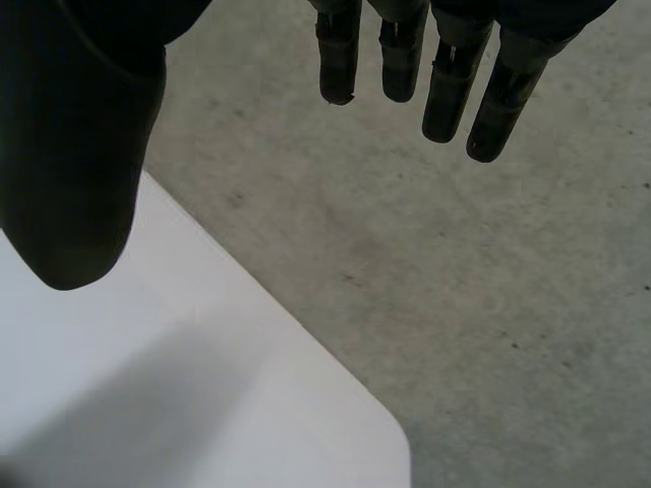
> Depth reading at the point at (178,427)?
33.3 cm
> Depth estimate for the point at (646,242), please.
49.7 cm
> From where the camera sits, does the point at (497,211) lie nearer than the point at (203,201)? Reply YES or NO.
YES
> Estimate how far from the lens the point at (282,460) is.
38.8 cm
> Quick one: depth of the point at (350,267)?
58.6 cm
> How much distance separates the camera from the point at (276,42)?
53.6 cm
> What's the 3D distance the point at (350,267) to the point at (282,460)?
27.6 cm
